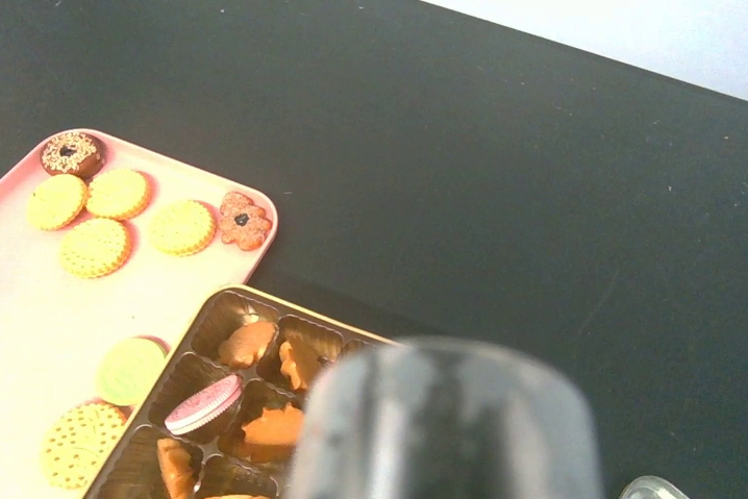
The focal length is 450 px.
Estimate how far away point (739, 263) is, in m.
0.392
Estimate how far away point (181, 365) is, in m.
0.253
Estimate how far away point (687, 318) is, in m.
0.361
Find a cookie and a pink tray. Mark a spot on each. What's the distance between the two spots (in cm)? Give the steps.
Cookie: at (58, 197), depth: about 34.4 cm
Pink tray: at (46, 318), depth: about 31.1 cm
Difference in the image plane: about 9.0 cm
Depth difference = 34.4 - 31.1 = 3.3 cm
Total distance = sqrt(difference in the image plane^2 + depth difference^2) = sqrt(9.0^2 + 3.3^2) = 9.6 cm
